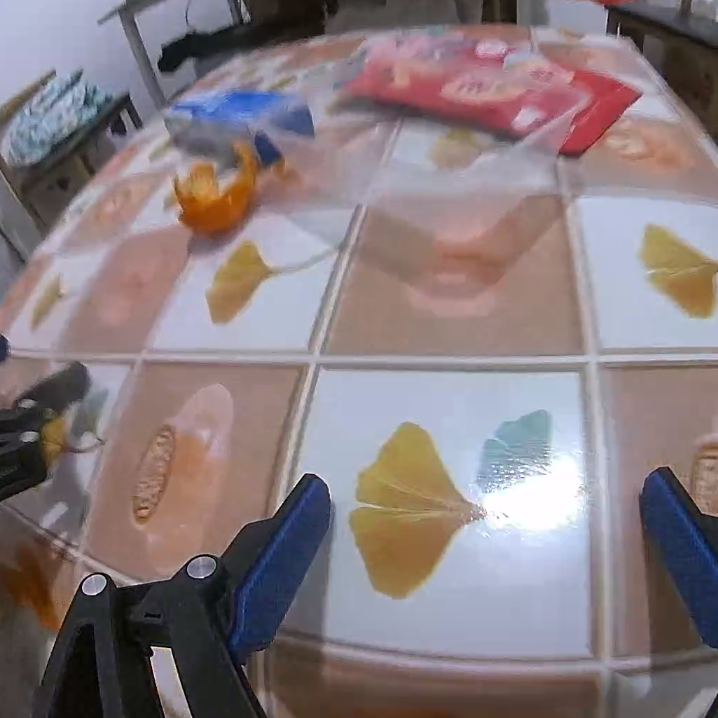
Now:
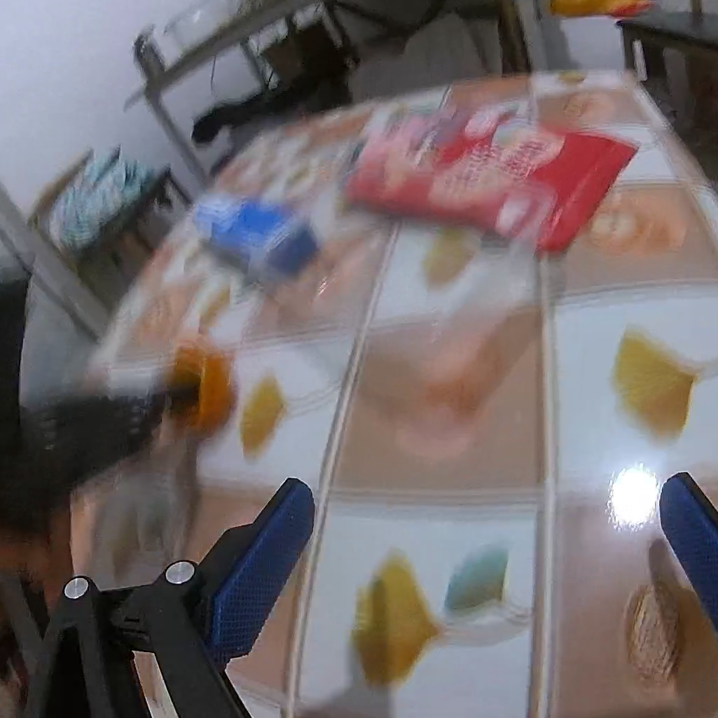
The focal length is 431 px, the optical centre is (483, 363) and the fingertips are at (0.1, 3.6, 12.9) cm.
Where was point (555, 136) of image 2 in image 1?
[564, 69]
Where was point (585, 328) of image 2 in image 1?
[609, 215]
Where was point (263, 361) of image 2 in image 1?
[242, 230]
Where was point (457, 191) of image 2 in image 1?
[470, 93]
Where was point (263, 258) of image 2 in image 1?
[252, 135]
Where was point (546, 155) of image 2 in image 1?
[558, 79]
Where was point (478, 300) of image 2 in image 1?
[496, 181]
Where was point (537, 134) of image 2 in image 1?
[547, 64]
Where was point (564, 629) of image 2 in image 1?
[623, 499]
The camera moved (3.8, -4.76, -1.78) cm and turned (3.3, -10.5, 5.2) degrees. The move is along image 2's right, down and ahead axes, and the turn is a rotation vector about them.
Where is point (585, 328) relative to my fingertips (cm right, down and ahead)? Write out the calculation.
Same point in image 1: (609, 215)
Lens distortion: too large to triangulate
Estimated depth ≈ 19.3 cm
Right of the camera = (x - centre x) * depth / focal length = (585 - 483) * 19.3 / 431 = 4.6 cm
Down from the camera = (y - centre y) * depth / focal length = (328 - 363) * 19.3 / 431 = -1.6 cm
From the fingertips = (right, down, depth) - fingertips = (4.6, -1.6, 19.3) - (0.1, 3.6, 12.9) = (4.5, -5.2, 6.4) cm
Between the fingers? no
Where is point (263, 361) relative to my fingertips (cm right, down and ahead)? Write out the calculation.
Same point in image 1: (242, 230)
Lens distortion: too large to triangulate
Estimated depth ≈ 24.0 cm
Right of the camera ≈ -13.5 cm
Down from the camera ≈ -0.1 cm
From the fingertips = (right, down, depth) - fingertips = (-13.5, -0.1, 24.0) - (0.1, 3.6, 12.9) = (-13.6, -3.7, 11.1) cm
Between the fingers? no
